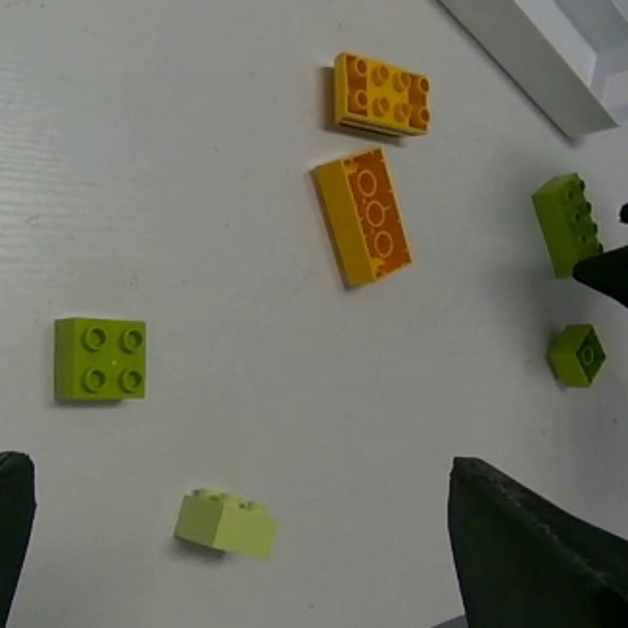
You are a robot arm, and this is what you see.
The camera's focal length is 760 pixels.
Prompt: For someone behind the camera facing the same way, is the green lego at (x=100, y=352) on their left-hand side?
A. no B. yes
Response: B. yes

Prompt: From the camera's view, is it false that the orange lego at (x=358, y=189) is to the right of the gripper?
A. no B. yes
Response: A. no

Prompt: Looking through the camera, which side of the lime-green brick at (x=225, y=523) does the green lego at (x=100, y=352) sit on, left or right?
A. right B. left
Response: B. left

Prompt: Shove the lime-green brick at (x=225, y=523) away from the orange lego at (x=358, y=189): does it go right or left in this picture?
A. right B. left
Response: B. left

